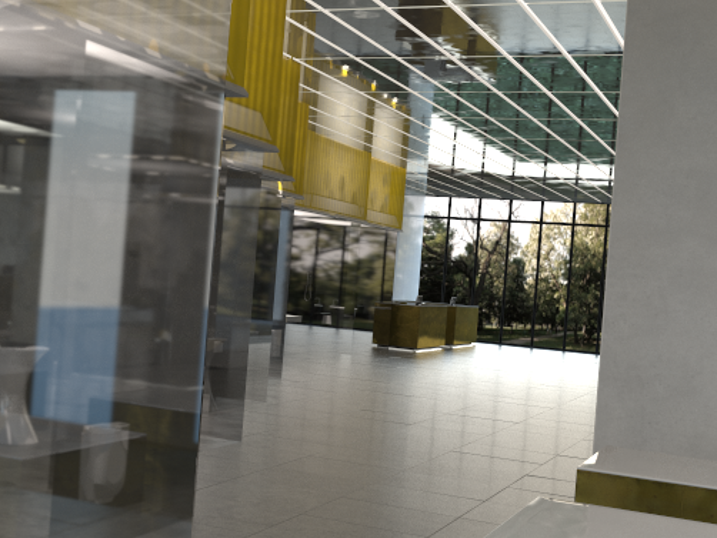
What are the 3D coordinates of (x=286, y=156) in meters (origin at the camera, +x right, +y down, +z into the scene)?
(-1.23, -1.93, 21.06)

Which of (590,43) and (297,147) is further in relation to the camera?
(297,147)

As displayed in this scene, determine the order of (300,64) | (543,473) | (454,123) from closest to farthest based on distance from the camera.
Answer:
1. (543,473)
2. (300,64)
3. (454,123)

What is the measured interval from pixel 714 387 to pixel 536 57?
9.53m

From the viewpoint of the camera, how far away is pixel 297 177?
2618cm

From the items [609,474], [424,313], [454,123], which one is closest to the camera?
[609,474]

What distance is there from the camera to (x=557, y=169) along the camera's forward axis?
37.8 m

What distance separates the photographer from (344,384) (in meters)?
26.3

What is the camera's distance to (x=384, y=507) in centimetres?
1266

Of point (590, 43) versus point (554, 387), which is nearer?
point (590, 43)

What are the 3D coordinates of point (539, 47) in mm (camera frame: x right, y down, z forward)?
(2598, -3285, 19077)

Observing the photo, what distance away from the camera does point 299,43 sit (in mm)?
19467

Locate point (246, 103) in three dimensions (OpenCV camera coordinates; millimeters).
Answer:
(-1379, -2063, 15237)

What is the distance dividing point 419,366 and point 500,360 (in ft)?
22.6

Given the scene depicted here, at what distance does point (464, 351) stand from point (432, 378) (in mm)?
13772

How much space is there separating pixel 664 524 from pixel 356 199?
94.2ft

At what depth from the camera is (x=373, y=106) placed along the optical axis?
1035 inches

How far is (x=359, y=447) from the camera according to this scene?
1688 cm

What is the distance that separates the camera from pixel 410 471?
1525cm

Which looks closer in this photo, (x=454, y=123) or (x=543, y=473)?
(x=543, y=473)

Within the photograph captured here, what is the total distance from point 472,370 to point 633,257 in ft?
76.0

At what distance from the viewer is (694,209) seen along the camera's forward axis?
11.5m

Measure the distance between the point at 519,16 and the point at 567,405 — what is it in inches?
453
